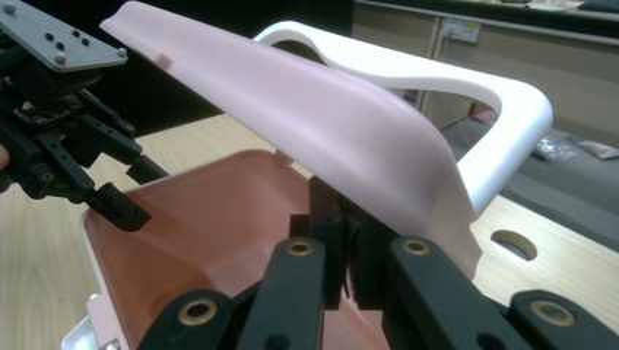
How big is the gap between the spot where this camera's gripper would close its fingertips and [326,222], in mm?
35

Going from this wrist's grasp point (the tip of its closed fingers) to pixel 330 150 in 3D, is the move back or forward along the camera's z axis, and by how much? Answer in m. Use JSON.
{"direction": "back", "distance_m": 0.040}

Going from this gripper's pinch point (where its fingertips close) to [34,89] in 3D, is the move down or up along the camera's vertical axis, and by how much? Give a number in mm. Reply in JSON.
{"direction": "up", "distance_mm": 60}

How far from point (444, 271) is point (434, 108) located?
1.88m

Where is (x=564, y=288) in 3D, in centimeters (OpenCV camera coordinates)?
(26.9, 12.0, 33.2)

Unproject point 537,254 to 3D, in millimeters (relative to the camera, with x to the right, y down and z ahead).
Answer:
(268, 94, 369)

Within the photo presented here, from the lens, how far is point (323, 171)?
0.07m

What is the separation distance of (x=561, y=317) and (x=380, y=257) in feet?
0.11

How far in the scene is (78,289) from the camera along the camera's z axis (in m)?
0.32

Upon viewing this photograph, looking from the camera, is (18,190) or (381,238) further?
(18,190)

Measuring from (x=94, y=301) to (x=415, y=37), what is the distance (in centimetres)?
168.4

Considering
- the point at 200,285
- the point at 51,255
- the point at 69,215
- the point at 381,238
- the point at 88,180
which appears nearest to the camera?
the point at 381,238

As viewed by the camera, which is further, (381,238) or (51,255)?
(51,255)

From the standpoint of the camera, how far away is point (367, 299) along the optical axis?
0.08 meters

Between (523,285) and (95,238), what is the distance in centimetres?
40.0

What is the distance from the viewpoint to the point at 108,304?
0.554 feet

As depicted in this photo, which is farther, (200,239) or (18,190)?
(18,190)

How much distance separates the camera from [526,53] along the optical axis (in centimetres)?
132.4

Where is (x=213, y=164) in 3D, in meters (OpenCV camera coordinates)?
(-0.085, -0.010, 0.284)

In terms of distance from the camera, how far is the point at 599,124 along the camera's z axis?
1256mm

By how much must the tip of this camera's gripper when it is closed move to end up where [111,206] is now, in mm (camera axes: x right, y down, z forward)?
(-148, 16, 110)

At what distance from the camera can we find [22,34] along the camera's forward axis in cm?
18.5

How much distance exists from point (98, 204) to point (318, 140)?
21.1 centimetres

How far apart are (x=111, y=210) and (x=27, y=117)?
3.11 inches

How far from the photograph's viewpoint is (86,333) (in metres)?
0.17

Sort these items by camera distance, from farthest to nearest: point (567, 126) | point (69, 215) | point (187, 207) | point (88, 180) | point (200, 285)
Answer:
point (567, 126) → point (69, 215) → point (200, 285) → point (187, 207) → point (88, 180)

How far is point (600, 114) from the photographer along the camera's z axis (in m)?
1.24
